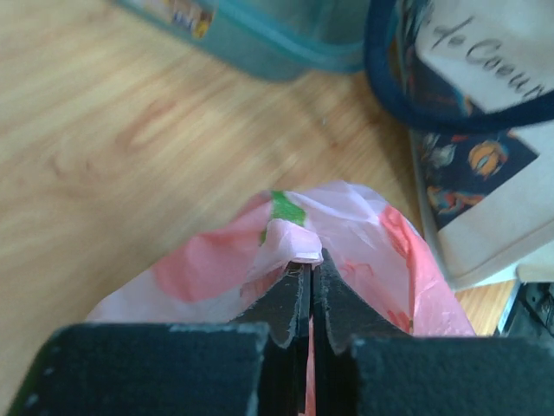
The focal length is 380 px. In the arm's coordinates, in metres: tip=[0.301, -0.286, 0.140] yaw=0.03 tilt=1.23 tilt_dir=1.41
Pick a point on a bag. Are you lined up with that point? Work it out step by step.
Bag: at (547, 195)
Spot straight below the gripper: (223, 283)
Error right in the picture ~ 0.191 m
Error up in the picture ~ 0.061 m
Picture right, in the arm's axes = (cos(yaw), sin(yaw)) = (cos(0.03), sin(0.03)) = (1.000, 0.030)
Picture up, in the arm's axes = (-sin(yaw), cos(yaw)) = (-0.030, 1.000)
Move = error right * picture right + error up * picture up = 0.191 * (1.000, 0.030) + 0.061 * (-0.030, 1.000) = (0.189, 0.067) m
New position = tip + move = (0.301, -0.286) + (0.189, 0.067) = (0.490, -0.219) m
Distance to move = sqrt(0.189**2 + 0.067**2) = 0.201 m
Lined up (within 0.02 m)? 0.201 >= 0.02, so no
